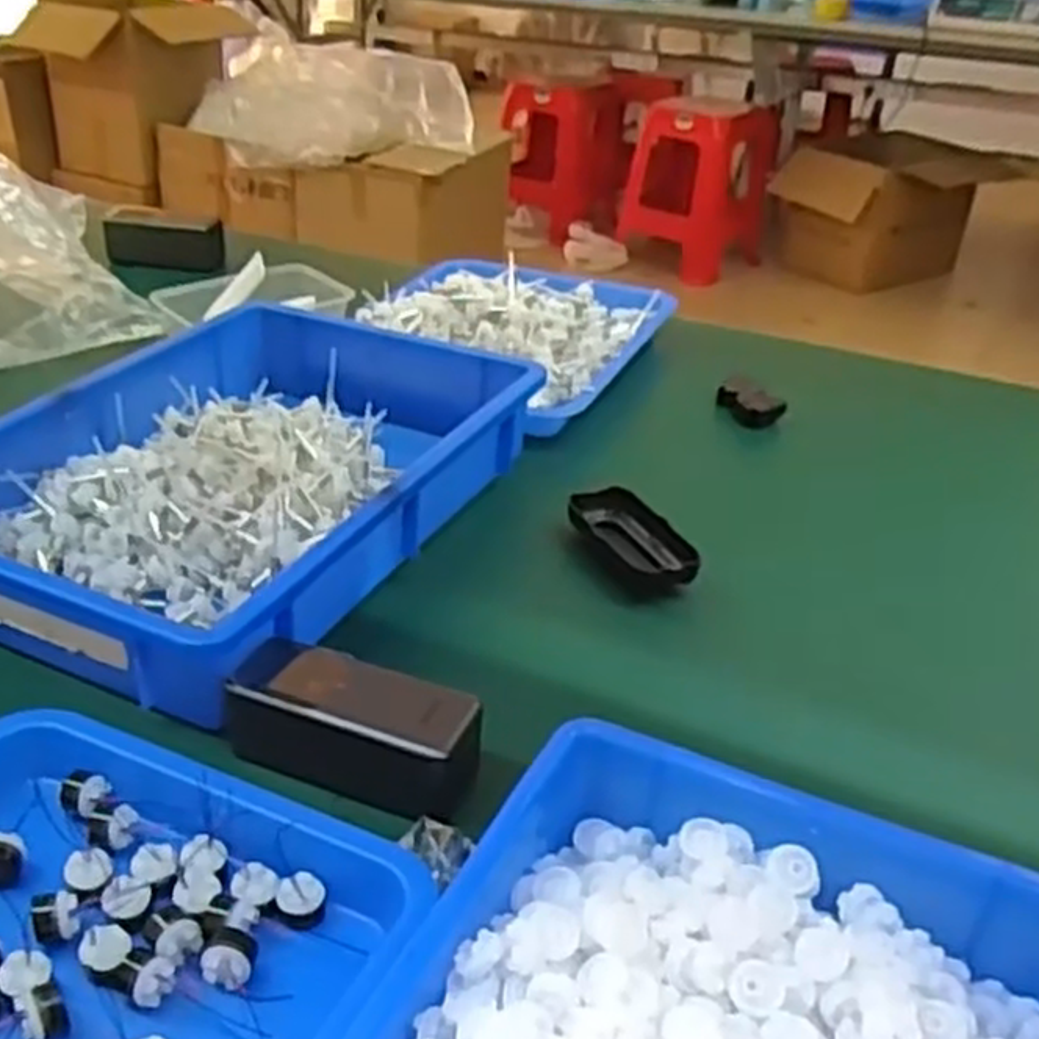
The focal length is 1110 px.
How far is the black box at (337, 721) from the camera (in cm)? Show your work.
Opposite edges: (226, 685), (479, 768)
True span ~ 14.2 cm
Span in the image = sqrt((479 - 226)**2 + (768 - 685)**2) = 266 px
Depth = focal length * true span / span in the image = 1110 * 14.2 / 266 = 59.3 cm
